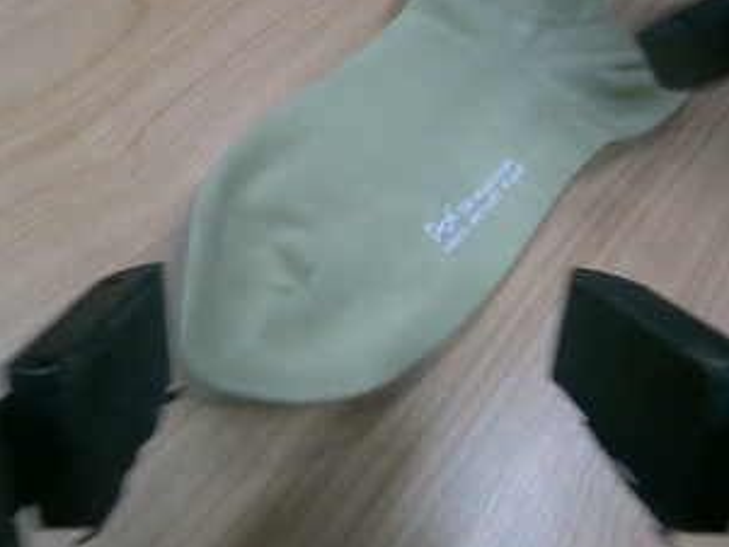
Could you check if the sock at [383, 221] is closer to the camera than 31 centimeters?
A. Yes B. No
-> A.
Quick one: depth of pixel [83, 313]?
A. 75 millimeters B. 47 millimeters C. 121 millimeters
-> A.
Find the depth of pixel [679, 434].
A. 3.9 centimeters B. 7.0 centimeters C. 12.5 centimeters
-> B.
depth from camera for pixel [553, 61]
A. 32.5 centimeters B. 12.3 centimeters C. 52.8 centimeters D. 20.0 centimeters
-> D.
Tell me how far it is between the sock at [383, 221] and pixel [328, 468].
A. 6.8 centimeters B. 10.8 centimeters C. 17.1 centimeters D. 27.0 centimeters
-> A.
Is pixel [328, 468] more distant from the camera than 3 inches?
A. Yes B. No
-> A.
